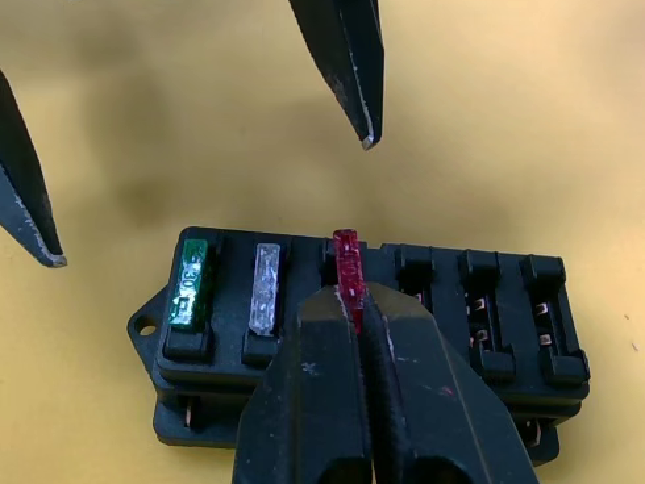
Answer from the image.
- more remote of the surface at (x=132, y=242) and the red fuse @ (x=345, y=263): The surface at (x=132, y=242)
- camera depth of the fuse box @ (x=312, y=261): 4.8 inches
- the surface at (x=9, y=383) camera distance: 4.8 inches
- real distance the red fuse @ (x=345, y=263) to the fuse box @ (x=312, y=261): 0.6 inches
